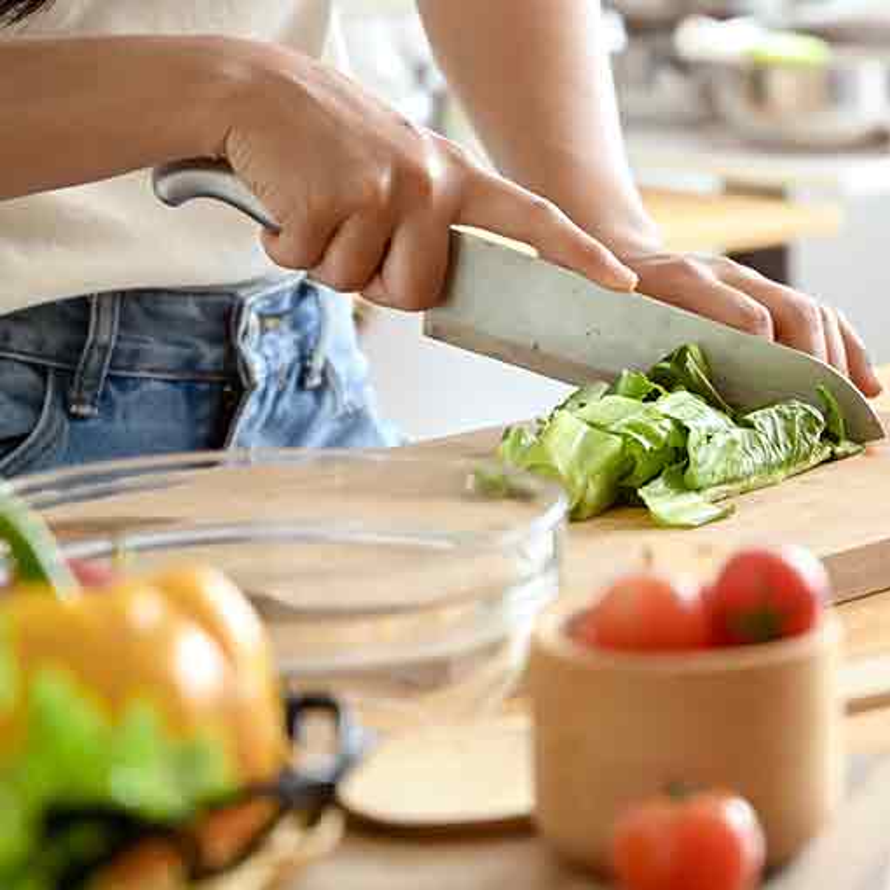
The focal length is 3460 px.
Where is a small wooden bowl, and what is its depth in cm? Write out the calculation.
Position in the image: (683, 733)
Endpoints: (536, 740), (836, 730)
Span in pixels = sqrt((836 - 536)^2 + (740 - 730)^2) = 300 px
Actual span: about 8.8 cm
Distance from the camera = focal length * actual span / span in pixels = 3460 * 8.8 / 300 = 101.5 cm
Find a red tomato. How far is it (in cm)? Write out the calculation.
Position in the image: (766, 595)
Endpoints: (709, 618), (828, 573)
Span in pixels = sqrt((828 - 709)^2 + (618 - 573)^2) = 127 px
Actual span: about 3.8 cm
Distance from the camera = focal length * actual span / span in pixels = 3460 * 3.8 / 127 = 103.5 cm
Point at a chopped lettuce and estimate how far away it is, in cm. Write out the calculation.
Position in the image: (674, 442)
Endpoints: (499, 449), (859, 445)
Span in pixels = sqrt((859 - 499)^2 + (449 - 445)^2) = 360 px
Actual span: about 14.9 cm
Distance from the camera = focal length * actual span / span in pixels = 3460 * 14.9 / 360 = 143.2 cm
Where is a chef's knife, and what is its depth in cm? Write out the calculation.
Position in the image: (568, 318)
Endpoints: (154, 182), (876, 417)
Span in pixels = sqrt((876 - 154)^2 + (417 - 182)^2) = 759 px
Actual span: about 33.2 cm
Distance from the camera = focal length * actual span / span in pixels = 3460 * 33.2 / 759 = 151.3 cm
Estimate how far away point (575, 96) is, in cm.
167.6
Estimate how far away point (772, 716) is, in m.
1.015
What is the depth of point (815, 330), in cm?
155.2
